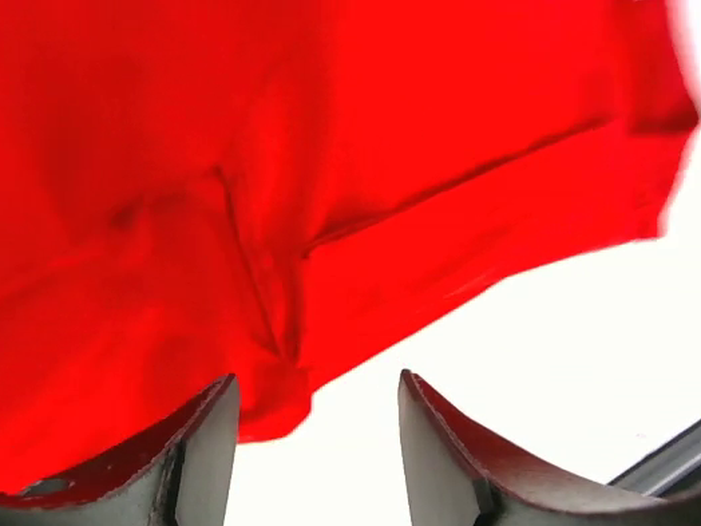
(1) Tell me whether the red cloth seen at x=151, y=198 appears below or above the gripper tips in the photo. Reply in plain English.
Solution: The red cloth seen at x=151, y=198 appears above the gripper tips in the photo.
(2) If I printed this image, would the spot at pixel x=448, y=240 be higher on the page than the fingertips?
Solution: Yes.
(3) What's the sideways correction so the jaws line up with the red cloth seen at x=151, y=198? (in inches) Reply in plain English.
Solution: I need to move sideways to line up with the red cloth seen at x=151, y=198, and the move is 2 in left.
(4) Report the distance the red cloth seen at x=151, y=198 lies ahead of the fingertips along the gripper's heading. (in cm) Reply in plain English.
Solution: The forward offset of the red cloth seen at x=151, y=198 from the gripper's fingertips along the gripper's axis is 5 cm.
